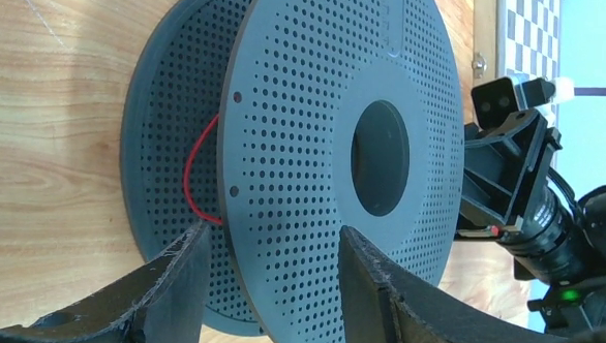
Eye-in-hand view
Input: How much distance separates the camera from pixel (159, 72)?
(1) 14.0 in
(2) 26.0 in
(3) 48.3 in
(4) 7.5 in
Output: 4
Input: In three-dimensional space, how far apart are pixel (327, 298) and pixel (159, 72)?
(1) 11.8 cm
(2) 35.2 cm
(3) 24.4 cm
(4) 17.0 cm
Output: 1
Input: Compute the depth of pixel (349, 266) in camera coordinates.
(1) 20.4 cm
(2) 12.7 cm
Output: 2
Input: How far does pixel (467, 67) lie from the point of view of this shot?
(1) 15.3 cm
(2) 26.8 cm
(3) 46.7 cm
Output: 3
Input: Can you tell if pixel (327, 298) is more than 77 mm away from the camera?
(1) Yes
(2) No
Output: 1
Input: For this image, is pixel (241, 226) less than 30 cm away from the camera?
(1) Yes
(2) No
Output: 1
